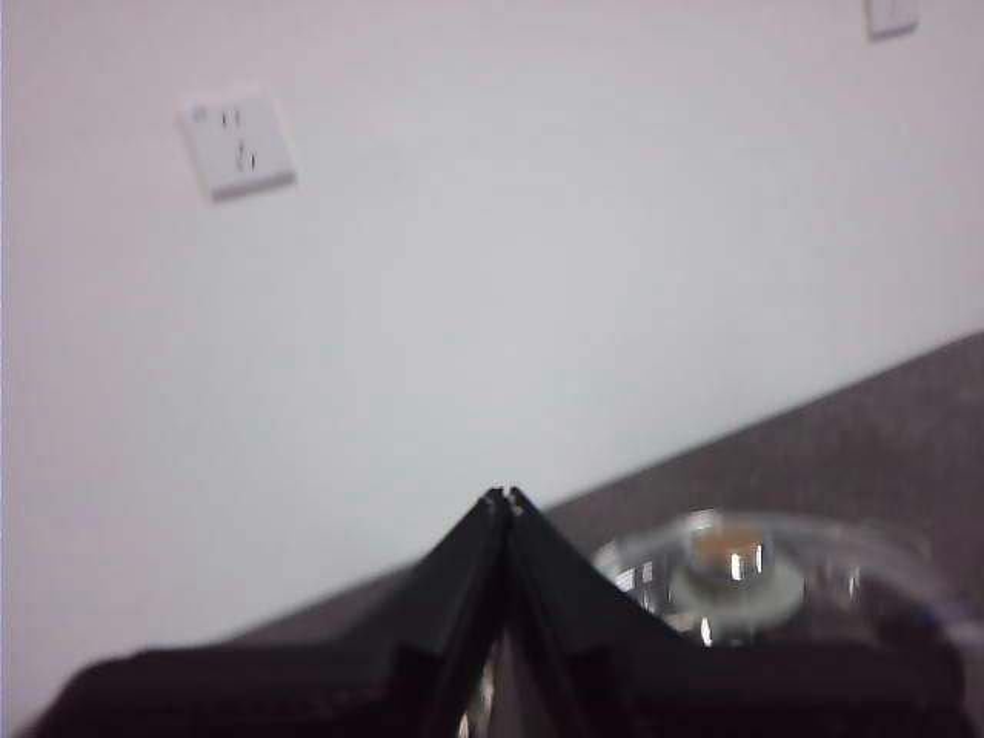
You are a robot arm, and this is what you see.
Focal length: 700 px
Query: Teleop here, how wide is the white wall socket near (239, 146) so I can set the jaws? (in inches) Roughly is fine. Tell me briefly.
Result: 3 in
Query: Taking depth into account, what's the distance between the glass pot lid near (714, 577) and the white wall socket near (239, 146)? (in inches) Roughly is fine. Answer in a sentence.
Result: The distance is about 23 in.
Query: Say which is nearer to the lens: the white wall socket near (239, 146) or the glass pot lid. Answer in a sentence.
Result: The glass pot lid is closer.
